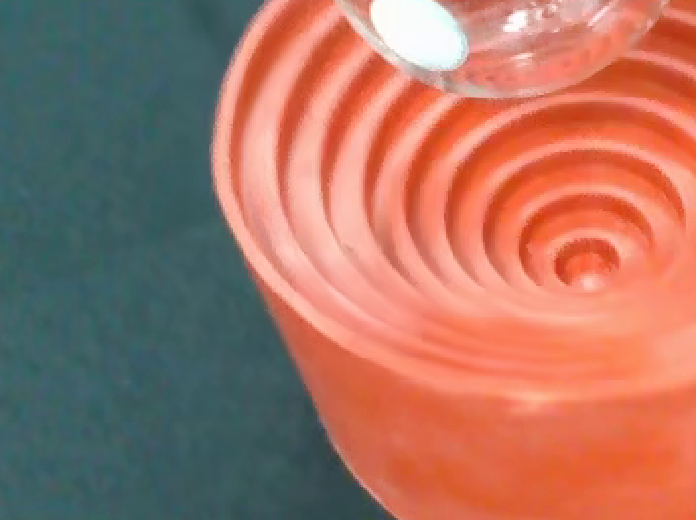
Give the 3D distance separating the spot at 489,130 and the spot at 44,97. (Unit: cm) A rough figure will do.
11 centimeters

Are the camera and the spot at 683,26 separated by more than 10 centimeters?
Yes

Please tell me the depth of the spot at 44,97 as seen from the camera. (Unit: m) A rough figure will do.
0.25 meters

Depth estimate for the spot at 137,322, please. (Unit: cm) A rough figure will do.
21 centimeters

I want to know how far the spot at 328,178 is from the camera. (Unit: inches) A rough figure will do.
7 inches

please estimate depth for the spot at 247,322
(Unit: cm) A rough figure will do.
20 centimeters

